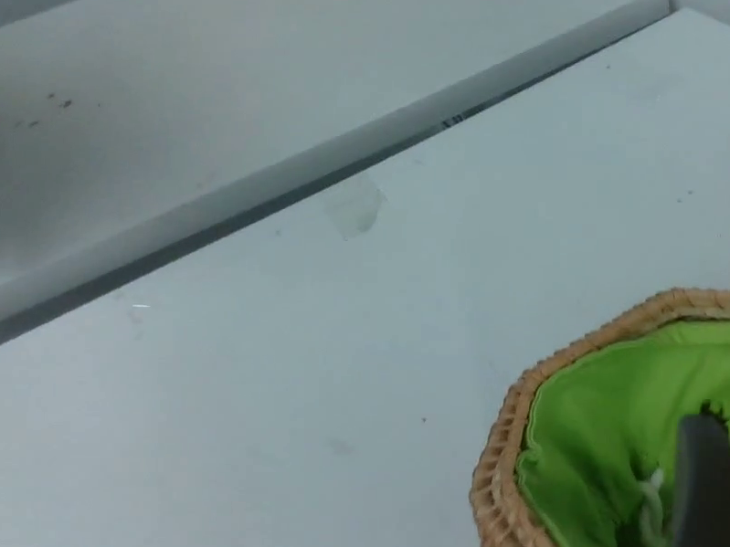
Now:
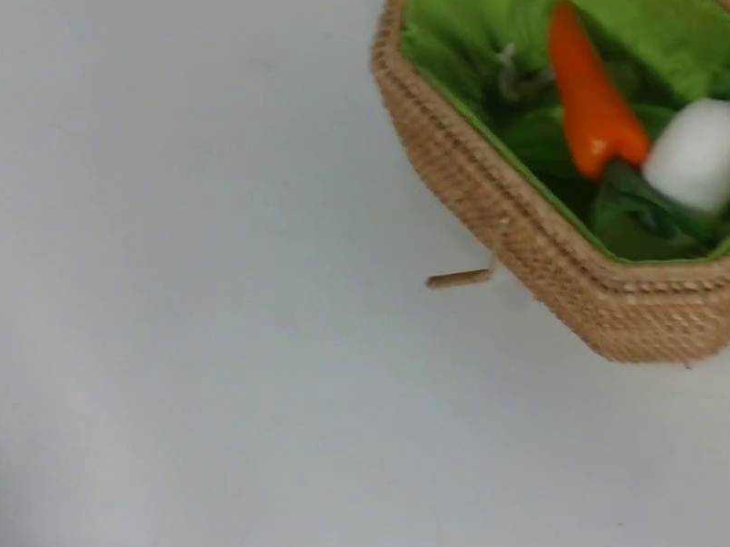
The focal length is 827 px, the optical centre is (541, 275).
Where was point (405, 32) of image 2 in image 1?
[524, 453]
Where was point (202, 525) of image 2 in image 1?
out of view
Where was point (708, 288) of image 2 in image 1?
out of view
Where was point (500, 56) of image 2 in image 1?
[644, 485]
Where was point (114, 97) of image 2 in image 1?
[157, 463]
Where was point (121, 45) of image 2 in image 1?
[187, 401]
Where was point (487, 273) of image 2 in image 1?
out of view
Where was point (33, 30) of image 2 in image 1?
[98, 372]
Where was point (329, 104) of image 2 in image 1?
[407, 506]
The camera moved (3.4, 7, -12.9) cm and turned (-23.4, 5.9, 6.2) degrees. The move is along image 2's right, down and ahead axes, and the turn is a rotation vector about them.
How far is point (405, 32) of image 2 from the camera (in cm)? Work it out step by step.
In image 1: (524, 453)
Lens distortion: small
With the camera's turn undone = (524, 453) rotated by (23.4, -5.9, -6.2) degrees = (438, 116)
Parallax in y = 116 - 32 = 84 px
Pixels from centre = 116 - 275 = -159 px
Depth = (focal length × move down - pixels from centre × move ahead) / parallax = (827 × 7 - (-159) × (-12.9)) / 84 = (5789 - 2051.1) / 84 = 3737.9 / 84 = 44.5 cm
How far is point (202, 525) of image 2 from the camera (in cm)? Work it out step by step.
In image 1: out of view, so can't triangulate
Depth ≈ 49.8 cm
